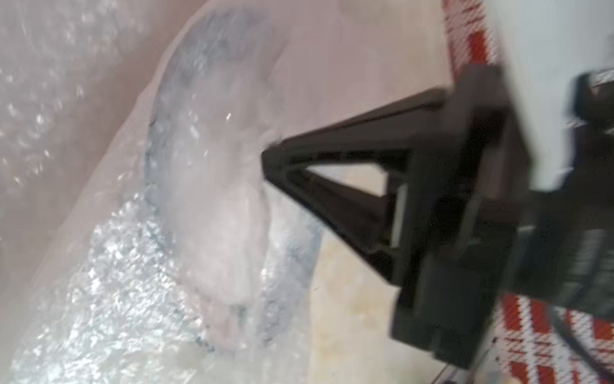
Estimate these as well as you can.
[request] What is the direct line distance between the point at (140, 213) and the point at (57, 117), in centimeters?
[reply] 5.5 centimeters
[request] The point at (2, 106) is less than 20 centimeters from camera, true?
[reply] yes
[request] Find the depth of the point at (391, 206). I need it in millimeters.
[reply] 174 millimeters
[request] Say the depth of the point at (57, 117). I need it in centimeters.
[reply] 15.8 centimeters
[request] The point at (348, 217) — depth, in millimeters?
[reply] 185 millimeters
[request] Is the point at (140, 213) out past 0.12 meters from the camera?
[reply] yes
